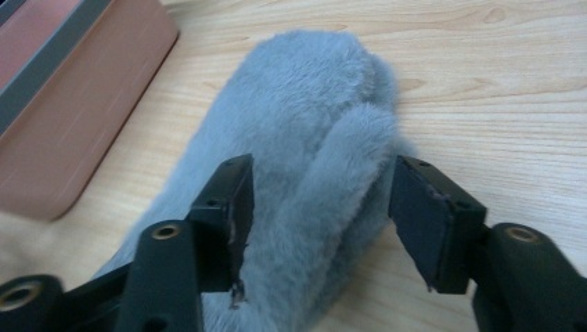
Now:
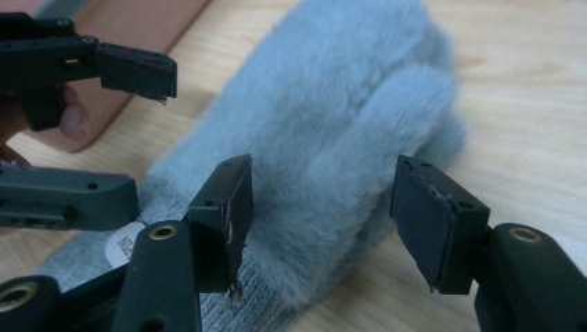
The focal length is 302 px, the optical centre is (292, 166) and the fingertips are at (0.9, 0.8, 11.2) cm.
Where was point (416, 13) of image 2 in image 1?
[354, 57]
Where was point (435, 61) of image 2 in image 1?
[377, 99]
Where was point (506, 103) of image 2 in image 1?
[448, 120]
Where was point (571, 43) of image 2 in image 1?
[494, 59]
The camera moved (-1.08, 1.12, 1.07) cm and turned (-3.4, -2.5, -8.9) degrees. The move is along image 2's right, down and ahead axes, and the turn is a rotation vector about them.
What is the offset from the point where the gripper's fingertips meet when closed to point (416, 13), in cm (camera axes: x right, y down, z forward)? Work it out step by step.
Same point in image 1: (354, 57)
Lens distortion: small
With the camera's turn undone = (354, 57) rotated by (3.4, 2.5, 8.9) degrees = (388, 47)
Shift in y = 47 - 13 = 34 px
Pixels from centre = 47 - 166 = -119 px
Depth = (focal length * move down - pixels from centre * move ahead) / shift = (302 * 1.12 - (-119) * 1.07) / 34 = (338.24 - (-127.33)) / 34 = 465.57 / 34 = 13.7 cm
Right of the camera ≈ 5.7 cm
Down from the camera ≈ -7.1 cm
Offset = (right, down, depth) - fingertips = (5.7, -7.1, 13.7) - (0.9, 0.8, 11.2) = (4.8, -7.9, 2.5) cm
Would the fingertips close on that exact spot? no
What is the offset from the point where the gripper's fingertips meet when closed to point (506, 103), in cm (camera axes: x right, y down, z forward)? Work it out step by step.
Same point in image 1: (448, 120)
Lens distortion: small
With the camera's turn undone = (448, 120) rotated by (3.4, 2.5, 8.9) degrees = (473, 127)
Shift in x = 473 - 506 = -33 px
Pixels from centre = 473 - 292 = 181 px
Depth = (focal length * move right - pixels from centre * move ahead) / shift = (302 * (-1.08) - 181 * 1.07) / (-33) = (-326.16 - 193.67) / (-33) = -519.83 / (-33) = 15.8 cm
Right of the camera = (x - centre x) * depth / focal length = (506 - 292) * 15.8 / 302 = 11.2 cm
Down from the camera = (y - centre y) * depth / focal length = (103 - 166) * 15.8 / 302 = -3.3 cm
Offset = (right, down, depth) - fingertips = (11.2, -3.3, 15.8) - (0.9, 0.8, 11.2) = (10.3, -4.1, 4.6) cm
Would the fingertips close on that exact spot? no
